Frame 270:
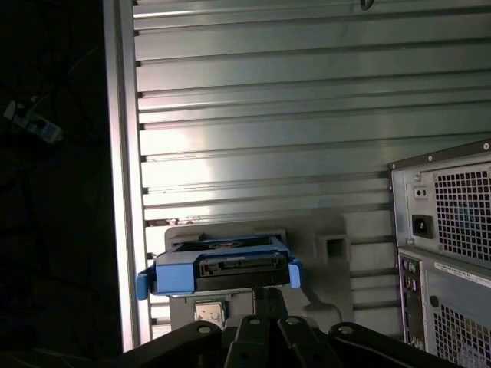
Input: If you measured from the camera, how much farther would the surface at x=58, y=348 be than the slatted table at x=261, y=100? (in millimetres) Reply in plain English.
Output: The additional distance from the camera to the surface at x=58, y=348, beyond the slatted table at x=261, y=100, is 813 millimeters.
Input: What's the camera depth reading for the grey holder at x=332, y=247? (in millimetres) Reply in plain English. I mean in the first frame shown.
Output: From where the picture was taken, the grey holder at x=332, y=247 is about 349 millimeters away.
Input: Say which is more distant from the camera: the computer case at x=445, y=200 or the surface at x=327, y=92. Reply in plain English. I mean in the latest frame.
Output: Of the pair the computer case at x=445, y=200 and the surface at x=327, y=92, the one farther out is the surface at x=327, y=92.
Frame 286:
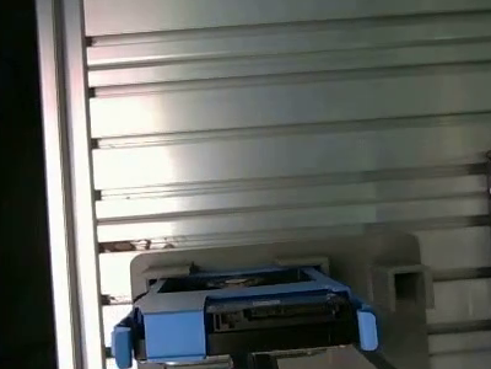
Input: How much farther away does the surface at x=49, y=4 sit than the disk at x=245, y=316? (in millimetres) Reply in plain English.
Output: The depth of the surface at x=49, y=4 minus the depth of the disk at x=245, y=316 comes out to 154 millimeters.
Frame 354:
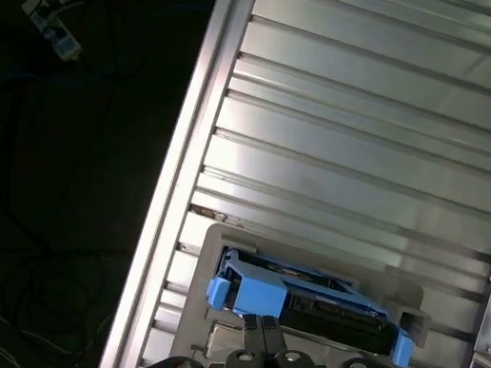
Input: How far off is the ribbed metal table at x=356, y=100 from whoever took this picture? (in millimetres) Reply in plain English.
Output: The camera is separated from the ribbed metal table at x=356, y=100 by 380 millimeters.
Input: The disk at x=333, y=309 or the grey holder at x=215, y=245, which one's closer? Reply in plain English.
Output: Of the grey holder at x=215, y=245 and the disk at x=333, y=309, the shallower in depth is the disk.
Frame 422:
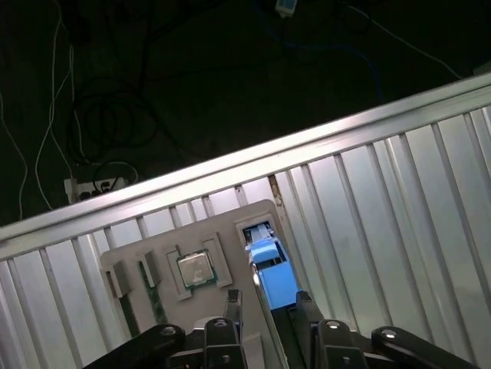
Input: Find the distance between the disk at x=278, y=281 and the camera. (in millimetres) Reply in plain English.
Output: The disk at x=278, y=281 is at a depth of 190 millimeters.
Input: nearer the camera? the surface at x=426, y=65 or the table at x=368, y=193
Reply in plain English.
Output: Looking at the surface at x=426, y=65 and the table at x=368, y=193, what sits nearer the lens is the table at x=368, y=193.
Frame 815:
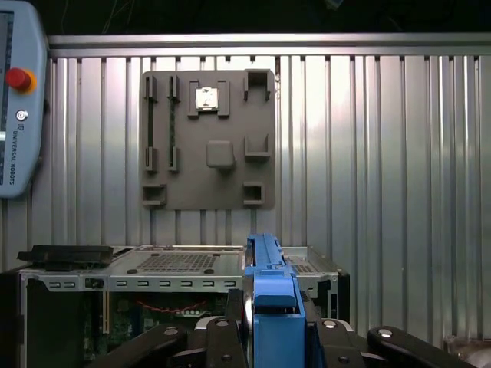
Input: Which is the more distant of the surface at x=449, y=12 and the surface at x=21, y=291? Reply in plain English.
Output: Measured from the camera, the farther of the surface at x=449, y=12 and the surface at x=21, y=291 is the surface at x=449, y=12.
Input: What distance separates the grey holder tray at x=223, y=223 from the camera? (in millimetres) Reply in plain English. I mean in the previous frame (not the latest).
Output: Judging by eye, the grey holder tray at x=223, y=223 is 343 millimeters from the camera.
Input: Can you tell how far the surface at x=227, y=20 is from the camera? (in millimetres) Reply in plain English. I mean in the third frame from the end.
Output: The depth at the surface at x=227, y=20 is 379 millimeters.
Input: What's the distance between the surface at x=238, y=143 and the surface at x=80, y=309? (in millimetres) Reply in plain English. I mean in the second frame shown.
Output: Going straight from the surface at x=238, y=143 to the surface at x=80, y=309 covers 176 millimeters.
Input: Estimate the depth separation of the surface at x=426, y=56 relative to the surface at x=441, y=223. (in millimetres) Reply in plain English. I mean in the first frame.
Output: The difference in camera distance, the surface at x=426, y=56 minus the surface at x=441, y=223, is 82 millimeters.
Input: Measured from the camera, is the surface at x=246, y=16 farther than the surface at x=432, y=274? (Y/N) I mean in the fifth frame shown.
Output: Y
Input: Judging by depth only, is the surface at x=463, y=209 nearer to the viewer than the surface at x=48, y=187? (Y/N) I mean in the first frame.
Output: Y
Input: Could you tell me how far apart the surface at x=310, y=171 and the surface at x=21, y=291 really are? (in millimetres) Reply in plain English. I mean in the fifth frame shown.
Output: Between the surface at x=310, y=171 and the surface at x=21, y=291, the distance is 398 millimeters.
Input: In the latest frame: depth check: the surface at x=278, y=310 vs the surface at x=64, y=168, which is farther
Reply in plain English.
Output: Of the pair the surface at x=278, y=310 and the surface at x=64, y=168, the one farther out is the surface at x=64, y=168.
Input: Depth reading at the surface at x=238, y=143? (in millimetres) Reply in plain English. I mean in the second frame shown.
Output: The estimated depth of the surface at x=238, y=143 from the camera is 374 millimeters.
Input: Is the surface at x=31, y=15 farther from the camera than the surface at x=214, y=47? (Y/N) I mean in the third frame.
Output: Y
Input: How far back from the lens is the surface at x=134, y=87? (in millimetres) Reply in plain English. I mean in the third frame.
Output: The surface at x=134, y=87 has a depth from the camera of 1215 millimeters.
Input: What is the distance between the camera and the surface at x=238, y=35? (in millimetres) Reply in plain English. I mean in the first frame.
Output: Seen from the camera, the surface at x=238, y=35 lies at a depth of 379 millimeters.
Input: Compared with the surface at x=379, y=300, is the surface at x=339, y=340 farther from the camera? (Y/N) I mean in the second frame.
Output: N
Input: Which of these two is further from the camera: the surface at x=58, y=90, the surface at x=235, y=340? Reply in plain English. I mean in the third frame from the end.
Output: Depth comparison of the surface at x=58, y=90 and the surface at x=235, y=340: the farther is the surface at x=58, y=90.
